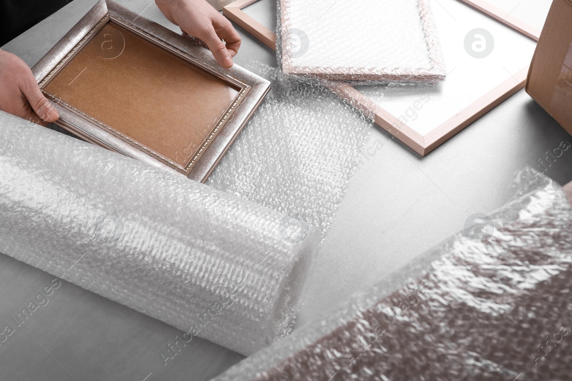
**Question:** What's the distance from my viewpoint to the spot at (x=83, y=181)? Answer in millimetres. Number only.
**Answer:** 727

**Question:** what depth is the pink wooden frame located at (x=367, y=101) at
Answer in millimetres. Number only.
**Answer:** 893

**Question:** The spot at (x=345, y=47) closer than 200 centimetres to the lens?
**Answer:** Yep.

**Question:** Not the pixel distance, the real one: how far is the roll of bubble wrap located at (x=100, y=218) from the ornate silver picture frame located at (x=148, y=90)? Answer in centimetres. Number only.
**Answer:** 23.8

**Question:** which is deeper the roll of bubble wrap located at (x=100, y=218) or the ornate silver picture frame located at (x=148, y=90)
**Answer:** ornate silver picture frame

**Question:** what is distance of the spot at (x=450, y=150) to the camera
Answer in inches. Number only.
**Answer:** 33.6

